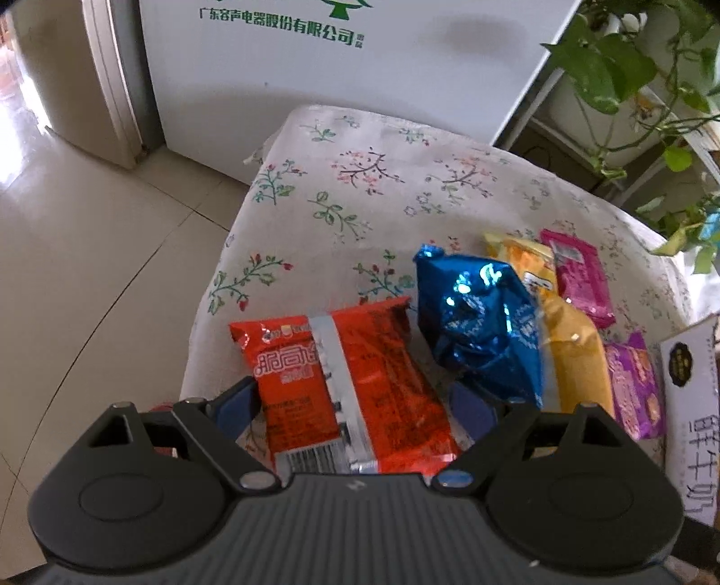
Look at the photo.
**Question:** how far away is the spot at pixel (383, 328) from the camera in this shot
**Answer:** 0.149 m

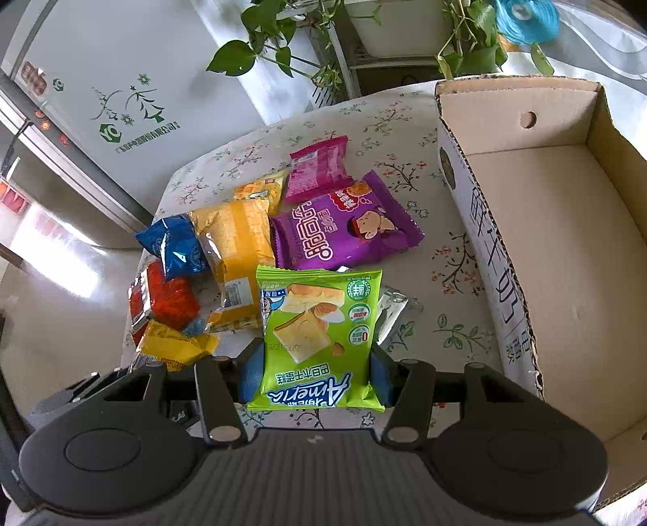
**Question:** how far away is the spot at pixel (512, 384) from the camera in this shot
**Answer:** 0.068 m

